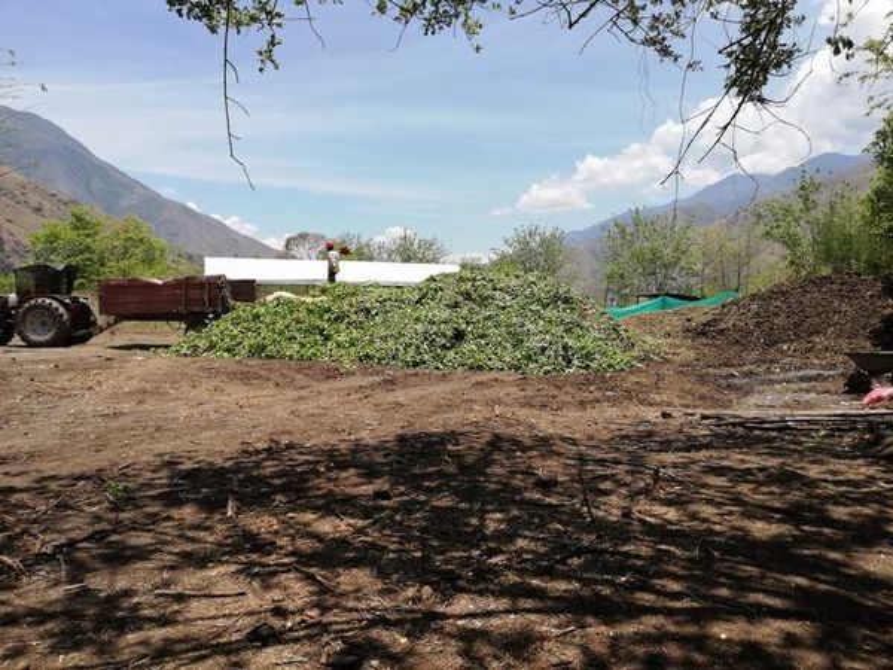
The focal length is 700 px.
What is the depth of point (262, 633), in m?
2.989
